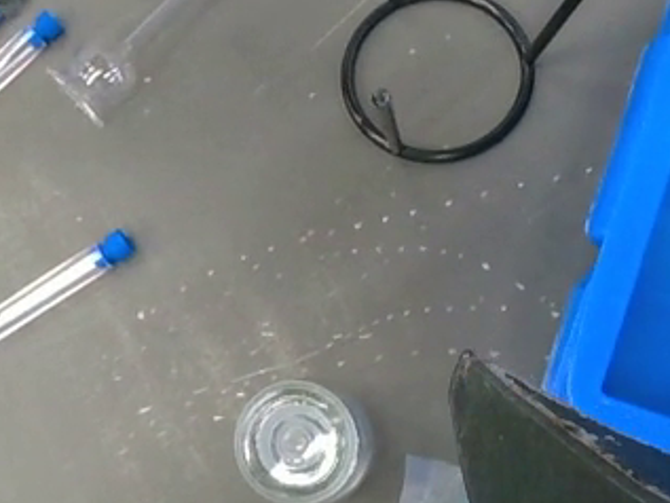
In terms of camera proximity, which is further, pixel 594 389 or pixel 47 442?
pixel 47 442

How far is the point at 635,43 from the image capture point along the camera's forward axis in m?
0.371

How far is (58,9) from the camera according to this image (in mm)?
395

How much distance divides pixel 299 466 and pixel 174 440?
0.110m

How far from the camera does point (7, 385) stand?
35.5 cm

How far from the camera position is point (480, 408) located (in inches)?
5.43

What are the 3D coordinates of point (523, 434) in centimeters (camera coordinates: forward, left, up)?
(12.0, -2.6, -2.6)

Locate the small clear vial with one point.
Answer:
(301, 440)

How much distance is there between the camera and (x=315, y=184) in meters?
0.367

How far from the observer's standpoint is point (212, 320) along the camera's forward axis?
35.6cm

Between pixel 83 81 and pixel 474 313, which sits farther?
pixel 83 81

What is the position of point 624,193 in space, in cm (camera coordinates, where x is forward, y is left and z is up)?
(27.3, -9.0, 1.8)

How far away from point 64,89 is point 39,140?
0.027 meters

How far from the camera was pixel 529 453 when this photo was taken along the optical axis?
11.8 centimetres

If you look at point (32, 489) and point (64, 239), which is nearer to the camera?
point (32, 489)

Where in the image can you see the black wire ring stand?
(438,72)

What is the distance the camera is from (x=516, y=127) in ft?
1.202

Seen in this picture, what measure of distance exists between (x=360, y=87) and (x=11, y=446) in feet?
0.730

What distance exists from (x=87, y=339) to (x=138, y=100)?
114 millimetres
